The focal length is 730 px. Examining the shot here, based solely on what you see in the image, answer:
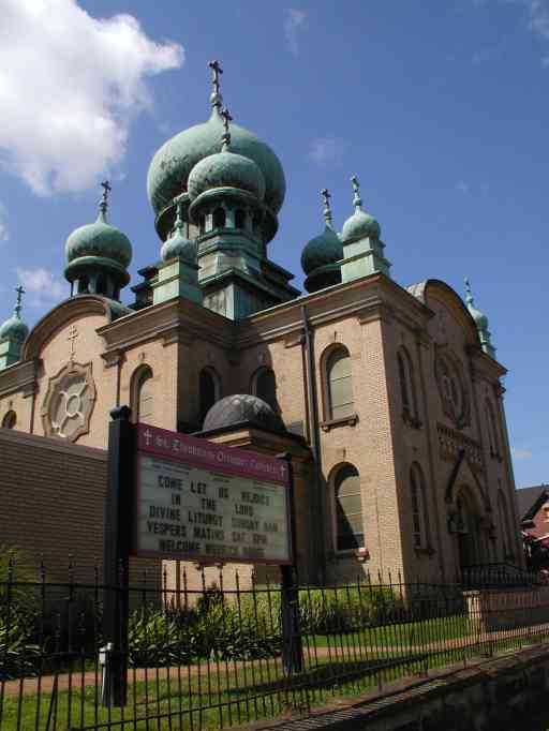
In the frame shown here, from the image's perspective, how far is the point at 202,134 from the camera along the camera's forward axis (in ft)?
117

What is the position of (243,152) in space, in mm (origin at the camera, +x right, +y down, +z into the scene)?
(-1459, -10164, 35062)

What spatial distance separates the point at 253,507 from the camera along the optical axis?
409 inches

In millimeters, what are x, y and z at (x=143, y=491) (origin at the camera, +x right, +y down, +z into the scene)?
(-1550, 1487, 8664)

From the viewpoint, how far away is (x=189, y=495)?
9.30 meters

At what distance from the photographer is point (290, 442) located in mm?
21188

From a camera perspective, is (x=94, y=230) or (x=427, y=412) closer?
(x=427, y=412)

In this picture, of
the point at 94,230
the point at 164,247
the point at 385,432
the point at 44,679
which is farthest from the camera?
the point at 94,230

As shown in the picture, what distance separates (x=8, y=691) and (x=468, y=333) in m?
22.9

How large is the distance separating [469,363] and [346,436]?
8885 mm

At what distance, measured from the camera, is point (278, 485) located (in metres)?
11.0

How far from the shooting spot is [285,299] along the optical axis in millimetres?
30438

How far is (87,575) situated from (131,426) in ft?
28.7

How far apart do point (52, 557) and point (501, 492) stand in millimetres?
18196

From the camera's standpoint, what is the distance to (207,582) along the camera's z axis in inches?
793

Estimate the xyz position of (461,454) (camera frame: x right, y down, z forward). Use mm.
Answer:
(6208, 2970, 24359)

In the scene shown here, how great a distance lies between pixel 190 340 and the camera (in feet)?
77.7

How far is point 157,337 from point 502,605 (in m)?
13.8

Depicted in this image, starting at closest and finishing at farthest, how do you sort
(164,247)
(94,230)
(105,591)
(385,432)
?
(105,591) < (385,432) < (164,247) < (94,230)

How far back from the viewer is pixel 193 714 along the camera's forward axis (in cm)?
724

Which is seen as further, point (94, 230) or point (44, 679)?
point (94, 230)

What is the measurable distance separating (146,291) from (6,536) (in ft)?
62.3

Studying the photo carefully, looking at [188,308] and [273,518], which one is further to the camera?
[188,308]
